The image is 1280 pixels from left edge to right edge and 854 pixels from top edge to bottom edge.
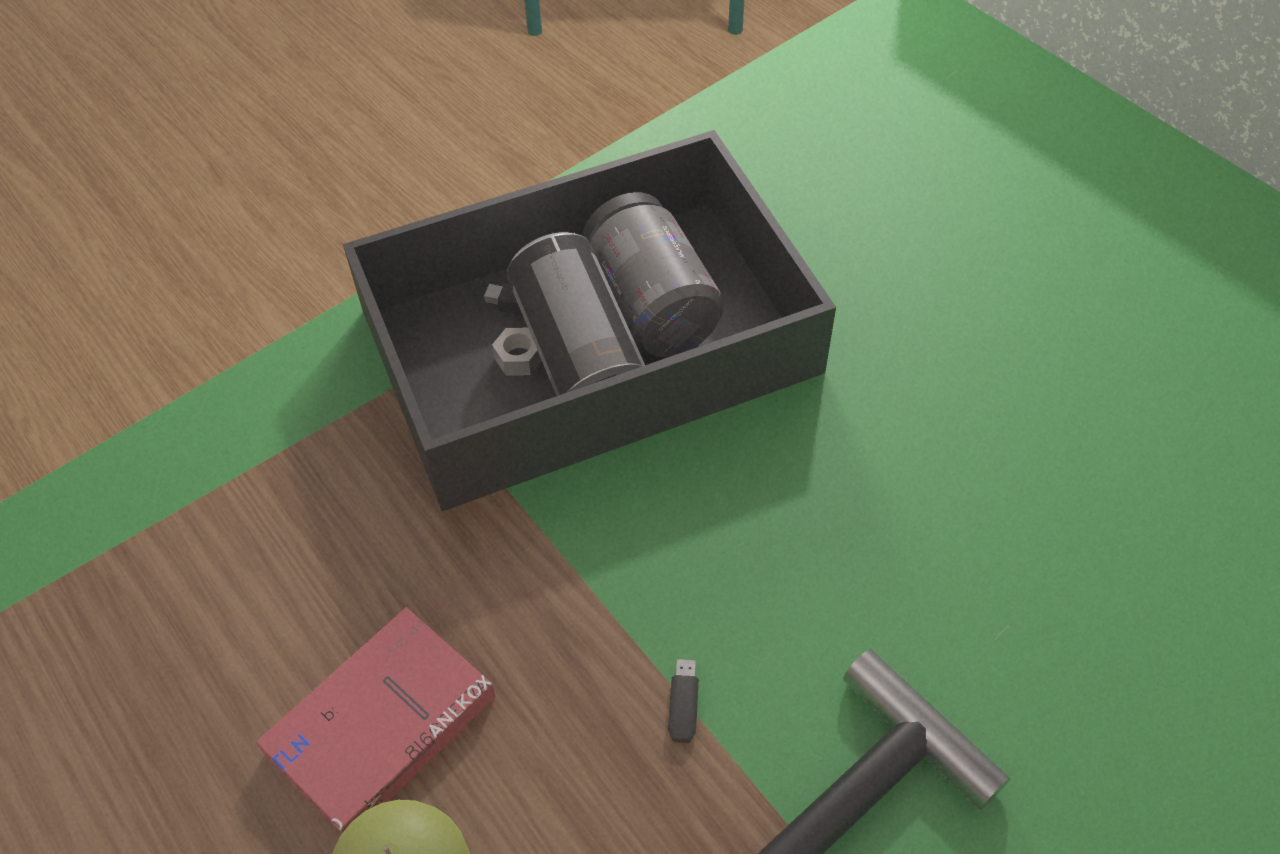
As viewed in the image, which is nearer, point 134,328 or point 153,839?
point 153,839

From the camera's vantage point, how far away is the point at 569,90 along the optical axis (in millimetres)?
2294

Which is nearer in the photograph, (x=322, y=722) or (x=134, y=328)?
(x=322, y=722)

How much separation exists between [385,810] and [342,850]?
0.030 metres

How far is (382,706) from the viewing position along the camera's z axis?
2.527 feet

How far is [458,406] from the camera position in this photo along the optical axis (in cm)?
92.5

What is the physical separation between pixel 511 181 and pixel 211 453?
1.330 meters

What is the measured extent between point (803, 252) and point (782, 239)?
0.322 ft

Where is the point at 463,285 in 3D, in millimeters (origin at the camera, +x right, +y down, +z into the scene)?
(-139, -111, 993)

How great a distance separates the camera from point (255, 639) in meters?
0.822

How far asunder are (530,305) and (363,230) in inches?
50.54

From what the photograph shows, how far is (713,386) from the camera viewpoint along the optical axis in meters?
0.893

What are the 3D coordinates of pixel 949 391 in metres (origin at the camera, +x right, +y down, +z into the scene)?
(0.228, -0.026, 0.929)

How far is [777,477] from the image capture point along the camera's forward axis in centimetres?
88.8

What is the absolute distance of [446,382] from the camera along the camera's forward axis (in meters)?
0.938

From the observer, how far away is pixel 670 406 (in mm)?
891

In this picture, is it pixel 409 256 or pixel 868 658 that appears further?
pixel 409 256
